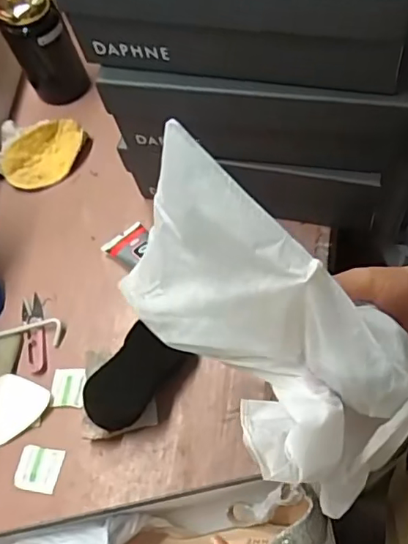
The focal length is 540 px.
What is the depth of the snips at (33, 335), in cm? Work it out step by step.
Opposite edges: (35, 293), (40, 375)
Real span ≈ 9.6 cm
Span in the image = sqrt((40 - 35)^2 + (375 - 293)^2) = 82 px
Distance = focal length * real span / span in the image = 540 * 9.6 / 82 = 63.2 cm
